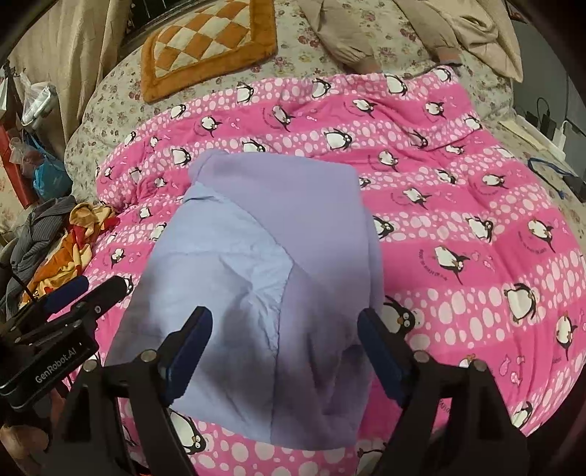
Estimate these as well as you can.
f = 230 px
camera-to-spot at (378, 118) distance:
38.1 cm
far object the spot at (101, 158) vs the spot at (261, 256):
the spot at (101, 158)
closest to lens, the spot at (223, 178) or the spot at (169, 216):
the spot at (223, 178)
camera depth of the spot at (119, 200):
52.8 cm
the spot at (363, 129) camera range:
38.7 cm
